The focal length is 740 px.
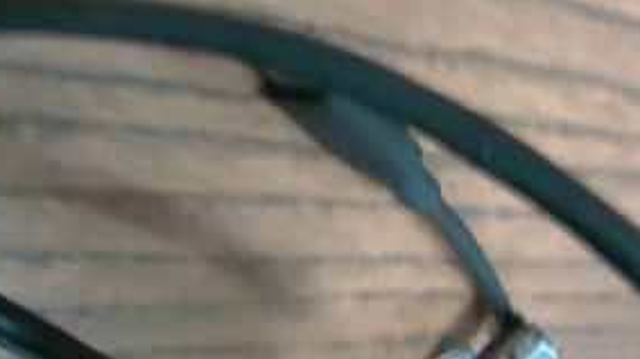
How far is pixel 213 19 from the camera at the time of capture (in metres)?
0.092

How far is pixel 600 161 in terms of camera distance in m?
0.162

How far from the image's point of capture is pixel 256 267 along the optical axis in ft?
0.383

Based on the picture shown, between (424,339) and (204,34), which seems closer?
(204,34)

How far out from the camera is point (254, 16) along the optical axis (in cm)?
9.7

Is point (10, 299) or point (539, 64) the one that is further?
point (539, 64)

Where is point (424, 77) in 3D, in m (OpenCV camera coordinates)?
(0.016, -0.016, 0.121)

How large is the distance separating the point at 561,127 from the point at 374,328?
0.172ft

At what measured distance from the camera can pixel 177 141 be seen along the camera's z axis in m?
0.098

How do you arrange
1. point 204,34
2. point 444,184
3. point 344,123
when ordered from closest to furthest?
point 204,34
point 344,123
point 444,184

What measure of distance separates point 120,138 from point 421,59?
5.1 cm

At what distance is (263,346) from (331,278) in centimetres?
1.6

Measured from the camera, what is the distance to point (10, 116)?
82 millimetres

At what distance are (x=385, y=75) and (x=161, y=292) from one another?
47 millimetres

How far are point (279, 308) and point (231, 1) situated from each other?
0.176 ft

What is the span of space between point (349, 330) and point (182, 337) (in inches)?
1.40

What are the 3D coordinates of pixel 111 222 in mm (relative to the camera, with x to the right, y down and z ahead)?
(-28, 6, 97)

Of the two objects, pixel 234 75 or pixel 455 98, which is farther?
pixel 455 98

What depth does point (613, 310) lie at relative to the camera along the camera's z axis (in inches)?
7.64

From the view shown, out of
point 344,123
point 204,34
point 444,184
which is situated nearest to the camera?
point 204,34

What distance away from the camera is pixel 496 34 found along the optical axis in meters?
0.127

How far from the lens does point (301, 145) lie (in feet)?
0.366

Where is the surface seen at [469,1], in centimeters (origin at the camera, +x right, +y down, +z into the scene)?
(2.3, -2.8, 12.0)
